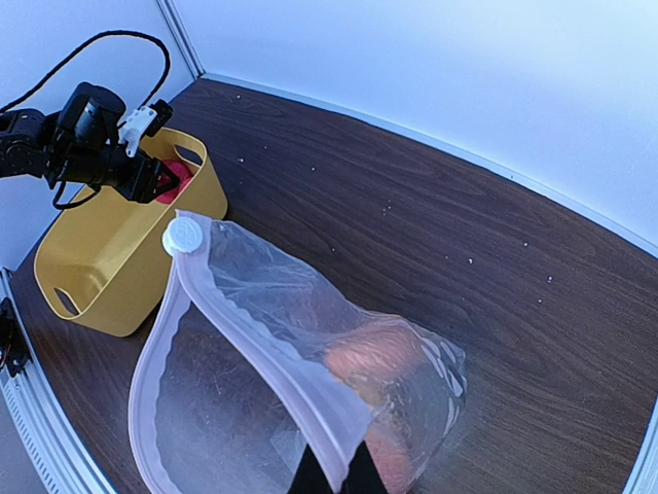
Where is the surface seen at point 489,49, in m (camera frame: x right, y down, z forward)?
(0.201, -0.251, 0.371)

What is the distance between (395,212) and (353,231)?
2.57 inches

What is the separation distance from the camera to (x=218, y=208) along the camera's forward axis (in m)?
0.50

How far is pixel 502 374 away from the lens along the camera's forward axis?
0.35 m

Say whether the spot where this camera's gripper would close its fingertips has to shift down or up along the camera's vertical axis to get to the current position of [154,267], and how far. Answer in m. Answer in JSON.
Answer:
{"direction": "up", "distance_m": 0.026}

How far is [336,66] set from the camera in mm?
555

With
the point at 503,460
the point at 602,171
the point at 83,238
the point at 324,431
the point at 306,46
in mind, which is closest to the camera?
the point at 324,431

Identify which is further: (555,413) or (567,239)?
(567,239)

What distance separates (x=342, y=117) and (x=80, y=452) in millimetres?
709

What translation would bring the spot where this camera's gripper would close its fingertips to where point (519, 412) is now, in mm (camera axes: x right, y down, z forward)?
(207, 133, 231)

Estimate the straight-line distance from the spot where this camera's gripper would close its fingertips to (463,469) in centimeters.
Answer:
31.4

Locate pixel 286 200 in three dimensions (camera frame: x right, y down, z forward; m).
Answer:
(-0.072, -0.068, 0.524)

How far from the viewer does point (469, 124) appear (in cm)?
48.4

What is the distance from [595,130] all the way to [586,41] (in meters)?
0.12

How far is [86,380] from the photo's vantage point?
1.367 feet

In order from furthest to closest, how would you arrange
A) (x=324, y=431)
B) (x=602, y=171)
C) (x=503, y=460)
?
(x=602, y=171), (x=503, y=460), (x=324, y=431)

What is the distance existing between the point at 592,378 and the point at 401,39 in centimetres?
52.1

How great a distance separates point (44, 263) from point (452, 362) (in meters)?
0.60

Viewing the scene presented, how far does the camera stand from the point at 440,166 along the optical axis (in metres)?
0.51

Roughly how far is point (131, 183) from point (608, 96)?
632 mm

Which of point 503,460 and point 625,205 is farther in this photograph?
point 625,205

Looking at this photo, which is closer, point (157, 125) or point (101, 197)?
point (157, 125)

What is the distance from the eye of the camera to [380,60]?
49.0 cm

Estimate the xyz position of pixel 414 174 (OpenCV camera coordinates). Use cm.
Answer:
(12.2, -10.6, 51.1)

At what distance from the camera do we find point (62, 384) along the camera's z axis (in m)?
0.42

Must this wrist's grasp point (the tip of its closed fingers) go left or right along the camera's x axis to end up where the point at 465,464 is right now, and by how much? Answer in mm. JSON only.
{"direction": "right", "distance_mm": 140}

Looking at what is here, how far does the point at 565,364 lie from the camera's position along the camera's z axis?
33.7 cm
